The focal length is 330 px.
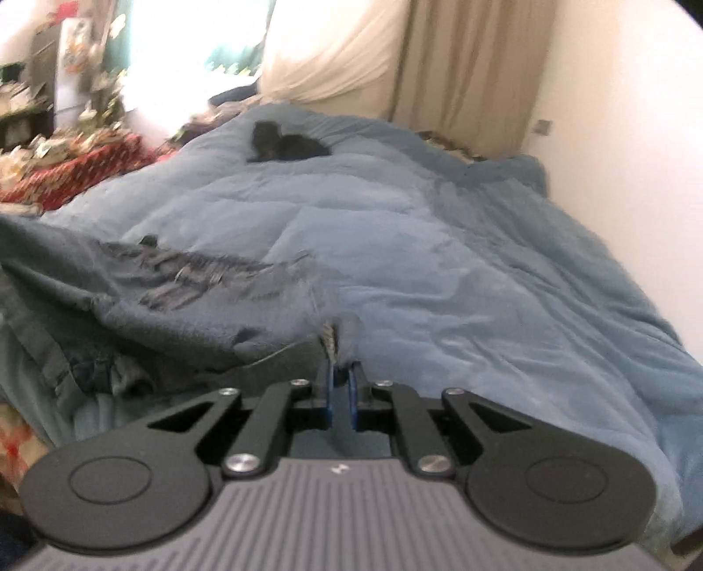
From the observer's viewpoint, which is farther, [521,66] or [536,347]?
[521,66]

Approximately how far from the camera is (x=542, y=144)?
52.97 inches

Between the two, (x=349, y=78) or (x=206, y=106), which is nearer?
(x=349, y=78)

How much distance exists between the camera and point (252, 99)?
1.721m

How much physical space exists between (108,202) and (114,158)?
1.078 m

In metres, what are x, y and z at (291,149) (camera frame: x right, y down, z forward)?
(-0.196, -0.548, 1.192)

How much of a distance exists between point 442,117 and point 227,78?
55.05 inches

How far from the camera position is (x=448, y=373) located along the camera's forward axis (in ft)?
0.972

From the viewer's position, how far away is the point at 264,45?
1.587 meters

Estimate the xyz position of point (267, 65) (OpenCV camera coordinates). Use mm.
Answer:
(-452, -1365, 1620)

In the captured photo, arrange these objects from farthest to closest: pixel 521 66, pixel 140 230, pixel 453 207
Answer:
pixel 521 66
pixel 453 207
pixel 140 230

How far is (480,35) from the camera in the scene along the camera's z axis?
130.0cm

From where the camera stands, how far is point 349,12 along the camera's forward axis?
139.2 cm

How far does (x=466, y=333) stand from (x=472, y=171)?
1338mm

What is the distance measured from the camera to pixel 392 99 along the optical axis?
1.630 m

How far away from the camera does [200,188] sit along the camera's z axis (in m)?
0.741

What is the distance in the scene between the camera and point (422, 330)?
341 millimetres

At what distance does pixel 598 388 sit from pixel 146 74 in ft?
9.602

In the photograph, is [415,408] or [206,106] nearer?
[415,408]

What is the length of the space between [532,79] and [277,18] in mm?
1566

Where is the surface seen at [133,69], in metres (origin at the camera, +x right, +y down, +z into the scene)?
(-1.631, -1.717, 1.726)

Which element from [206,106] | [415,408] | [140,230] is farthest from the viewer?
[206,106]

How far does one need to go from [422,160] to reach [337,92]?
72.0cm
